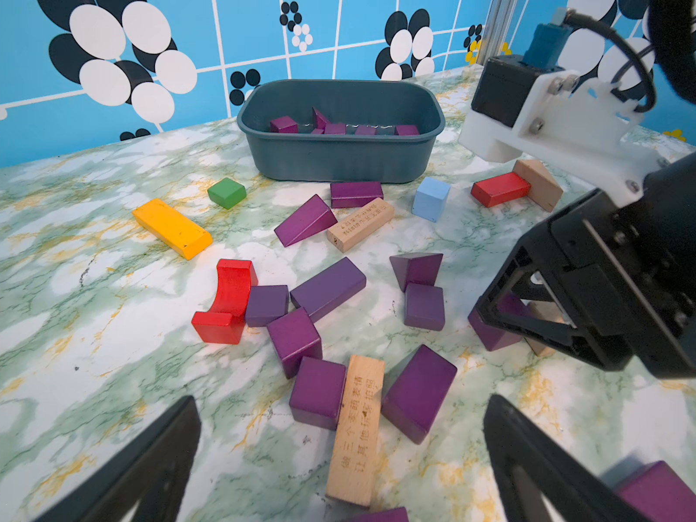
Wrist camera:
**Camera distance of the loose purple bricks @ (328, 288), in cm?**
24.7 cm

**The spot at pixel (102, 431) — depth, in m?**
0.187 m

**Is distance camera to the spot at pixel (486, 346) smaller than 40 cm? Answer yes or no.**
yes

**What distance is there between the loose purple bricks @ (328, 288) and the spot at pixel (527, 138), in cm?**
16.5 cm

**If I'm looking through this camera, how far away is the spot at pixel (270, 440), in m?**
0.189 m

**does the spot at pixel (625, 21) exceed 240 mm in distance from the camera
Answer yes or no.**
yes

